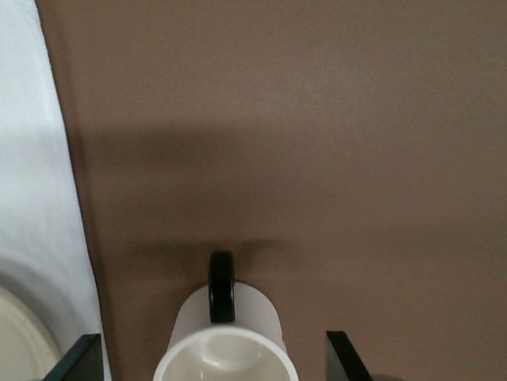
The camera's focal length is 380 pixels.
1. would 20 cm of forward travel leave the gripper short of the cup at (224, 375)
(Y/N)
N
2. In the end effector frame, what up/down move lines me up with the cup at (224, 375)?
11.0 cm down
